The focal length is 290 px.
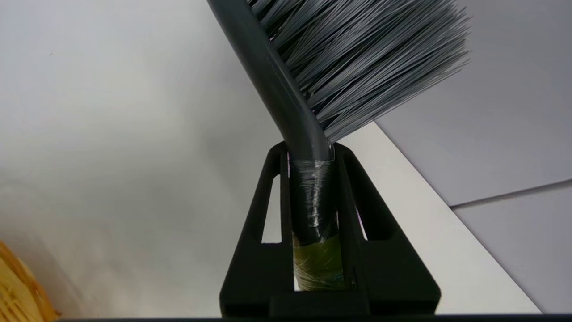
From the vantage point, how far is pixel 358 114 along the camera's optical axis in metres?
0.117

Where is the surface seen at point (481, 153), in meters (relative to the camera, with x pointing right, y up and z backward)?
(0.154, 0.010, -0.232)

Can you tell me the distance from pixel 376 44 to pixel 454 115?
0.157 meters

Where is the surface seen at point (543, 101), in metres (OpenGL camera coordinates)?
(0.157, 0.039, -0.177)

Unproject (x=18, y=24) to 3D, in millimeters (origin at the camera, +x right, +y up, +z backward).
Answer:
(-232, 119, -244)

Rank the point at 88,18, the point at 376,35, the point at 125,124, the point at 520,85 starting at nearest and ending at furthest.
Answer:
1. the point at 376,35
2. the point at 520,85
3. the point at 125,124
4. the point at 88,18

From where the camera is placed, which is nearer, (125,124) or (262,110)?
(125,124)

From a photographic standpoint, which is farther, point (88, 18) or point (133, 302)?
point (88, 18)

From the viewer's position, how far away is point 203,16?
0.965ft

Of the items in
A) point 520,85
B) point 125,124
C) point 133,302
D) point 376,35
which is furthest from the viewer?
point 125,124

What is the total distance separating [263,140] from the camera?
10.56 inches

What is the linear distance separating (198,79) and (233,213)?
0.428 feet

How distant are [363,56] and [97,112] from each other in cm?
22.7

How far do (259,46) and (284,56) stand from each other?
0.010 m

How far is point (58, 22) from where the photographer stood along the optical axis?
0.254m

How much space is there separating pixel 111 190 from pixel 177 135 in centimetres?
6.7

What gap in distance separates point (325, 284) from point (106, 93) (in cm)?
24.2

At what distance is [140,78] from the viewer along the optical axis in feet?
0.840

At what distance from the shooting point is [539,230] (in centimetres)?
23.1

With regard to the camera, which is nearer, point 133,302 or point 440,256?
point 133,302

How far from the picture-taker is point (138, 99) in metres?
0.249

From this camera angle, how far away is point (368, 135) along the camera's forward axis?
29.9 centimetres

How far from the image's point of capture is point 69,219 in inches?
8.18
